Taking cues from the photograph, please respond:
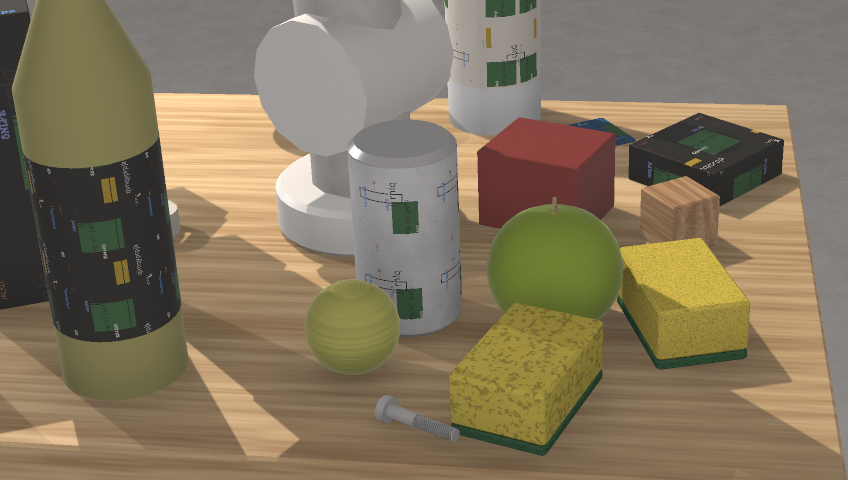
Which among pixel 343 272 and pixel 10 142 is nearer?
pixel 10 142

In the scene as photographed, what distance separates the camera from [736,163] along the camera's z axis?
3.534 feet

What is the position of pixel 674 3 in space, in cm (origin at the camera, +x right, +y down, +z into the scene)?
(56.7, -53.6, 341.5)

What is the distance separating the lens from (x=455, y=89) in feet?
3.976

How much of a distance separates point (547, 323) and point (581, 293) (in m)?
0.035

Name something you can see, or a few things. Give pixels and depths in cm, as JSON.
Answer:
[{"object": "sponge", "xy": [683, 304], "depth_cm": 88.0}, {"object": "bolt", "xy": [416, 420], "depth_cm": 83.7}]

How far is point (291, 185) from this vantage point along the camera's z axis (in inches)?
41.72

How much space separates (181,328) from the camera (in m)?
0.903

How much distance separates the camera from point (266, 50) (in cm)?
100.3

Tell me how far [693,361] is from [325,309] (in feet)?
0.720

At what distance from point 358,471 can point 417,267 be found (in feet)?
0.473

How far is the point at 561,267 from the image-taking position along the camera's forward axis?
886mm

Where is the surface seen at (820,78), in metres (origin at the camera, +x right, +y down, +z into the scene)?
(0.782, -0.319, 2.974)

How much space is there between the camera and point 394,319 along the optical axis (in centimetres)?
88.2

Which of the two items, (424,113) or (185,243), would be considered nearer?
(185,243)

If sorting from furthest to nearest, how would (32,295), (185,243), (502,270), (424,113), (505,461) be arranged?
(424,113) > (185,243) > (32,295) > (502,270) > (505,461)

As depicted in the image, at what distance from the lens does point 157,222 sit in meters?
0.857

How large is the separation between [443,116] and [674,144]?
22.2 cm
